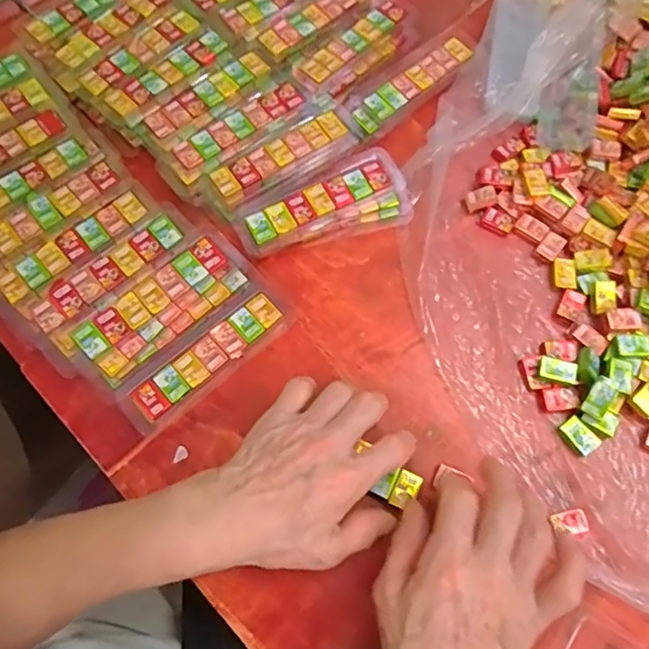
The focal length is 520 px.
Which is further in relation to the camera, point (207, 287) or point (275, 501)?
point (207, 287)

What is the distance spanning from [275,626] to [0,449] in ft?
1.001

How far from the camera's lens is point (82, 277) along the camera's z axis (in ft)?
1.274

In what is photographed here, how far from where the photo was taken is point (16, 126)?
0.445m

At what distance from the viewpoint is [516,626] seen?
0.279 meters

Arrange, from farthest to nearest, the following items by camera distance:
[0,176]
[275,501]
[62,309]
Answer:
1. [0,176]
2. [62,309]
3. [275,501]

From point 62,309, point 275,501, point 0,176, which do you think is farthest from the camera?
point 0,176

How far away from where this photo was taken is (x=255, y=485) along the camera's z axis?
305 mm

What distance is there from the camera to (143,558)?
0.290 metres

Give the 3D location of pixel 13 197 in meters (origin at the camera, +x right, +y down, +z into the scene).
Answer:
(-0.248, -0.101, 0.418)

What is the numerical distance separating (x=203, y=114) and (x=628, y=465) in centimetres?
43.3

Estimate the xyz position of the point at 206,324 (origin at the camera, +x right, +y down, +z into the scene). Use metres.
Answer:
(-0.091, 0.000, 0.402)

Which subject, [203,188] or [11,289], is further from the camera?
[203,188]

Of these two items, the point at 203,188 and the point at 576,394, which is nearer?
the point at 576,394

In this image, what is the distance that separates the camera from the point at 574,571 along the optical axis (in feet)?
0.949

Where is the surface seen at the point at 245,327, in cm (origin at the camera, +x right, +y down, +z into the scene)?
(-5.9, 0.2, 39.2)

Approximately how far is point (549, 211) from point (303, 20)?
286 mm

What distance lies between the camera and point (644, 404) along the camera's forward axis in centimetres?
37.4

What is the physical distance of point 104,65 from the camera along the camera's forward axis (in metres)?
0.470

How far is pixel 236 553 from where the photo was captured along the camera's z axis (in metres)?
0.293

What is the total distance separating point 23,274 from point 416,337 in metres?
0.300

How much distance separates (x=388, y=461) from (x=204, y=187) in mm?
268

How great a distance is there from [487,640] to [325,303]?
24.8 centimetres
